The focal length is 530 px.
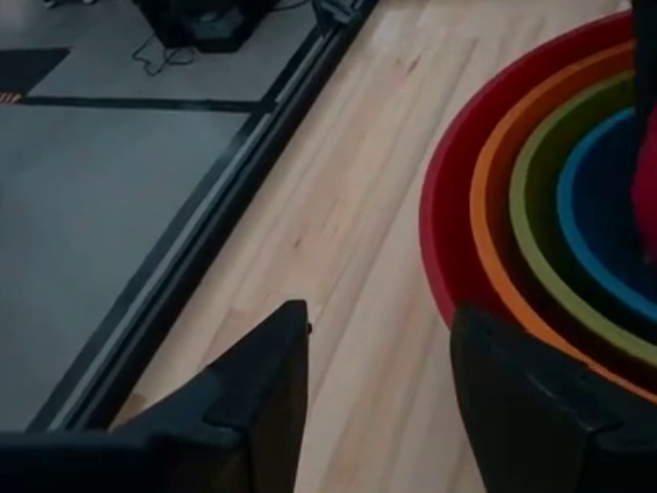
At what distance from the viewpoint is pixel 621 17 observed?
272mm

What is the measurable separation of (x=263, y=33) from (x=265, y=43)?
0.096m

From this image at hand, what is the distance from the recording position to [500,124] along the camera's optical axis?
0.269m

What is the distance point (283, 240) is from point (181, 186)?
166.8 centimetres

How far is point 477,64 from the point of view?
1.538ft

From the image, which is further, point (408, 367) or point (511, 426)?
point (408, 367)

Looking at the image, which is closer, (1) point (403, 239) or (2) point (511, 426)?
(2) point (511, 426)

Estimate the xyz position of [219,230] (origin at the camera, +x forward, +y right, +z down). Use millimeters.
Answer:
(431, -88, -13)

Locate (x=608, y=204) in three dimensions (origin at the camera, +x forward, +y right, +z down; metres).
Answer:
(0.257, 0.138, -0.021)

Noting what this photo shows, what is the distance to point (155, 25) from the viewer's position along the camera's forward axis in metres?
2.630

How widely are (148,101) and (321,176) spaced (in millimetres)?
2269

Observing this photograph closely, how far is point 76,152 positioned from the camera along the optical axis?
2394 millimetres

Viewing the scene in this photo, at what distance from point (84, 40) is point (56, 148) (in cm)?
107.7

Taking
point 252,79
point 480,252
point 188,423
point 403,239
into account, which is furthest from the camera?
point 252,79

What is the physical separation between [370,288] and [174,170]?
72.27 inches

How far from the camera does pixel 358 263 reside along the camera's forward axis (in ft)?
1.228

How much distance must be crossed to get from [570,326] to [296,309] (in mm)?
147

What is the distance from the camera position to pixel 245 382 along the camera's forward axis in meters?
0.070

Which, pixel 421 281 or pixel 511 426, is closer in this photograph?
pixel 511 426

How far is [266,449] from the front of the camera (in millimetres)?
67

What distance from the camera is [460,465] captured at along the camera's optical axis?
0.271 meters

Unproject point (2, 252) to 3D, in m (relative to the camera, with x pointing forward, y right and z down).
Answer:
(2.098, -1.274, 0.022)

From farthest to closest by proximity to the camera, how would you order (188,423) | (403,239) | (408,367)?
(403,239), (408,367), (188,423)
